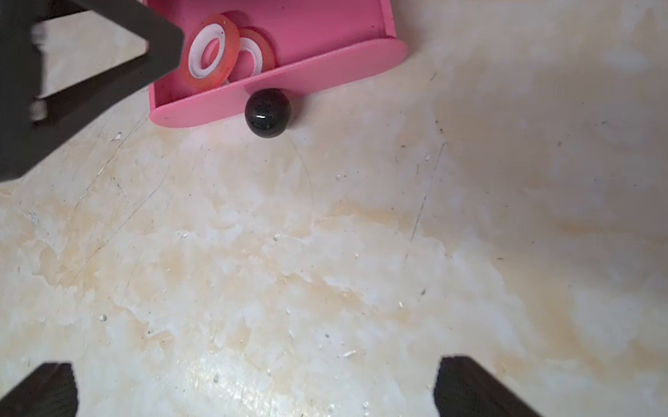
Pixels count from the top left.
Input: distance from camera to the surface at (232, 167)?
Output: Roughly 0.285 m from the viewpoint.
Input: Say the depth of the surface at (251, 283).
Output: I'd say 0.272 m.
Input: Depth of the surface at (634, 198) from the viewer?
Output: Looks like 0.232 m.
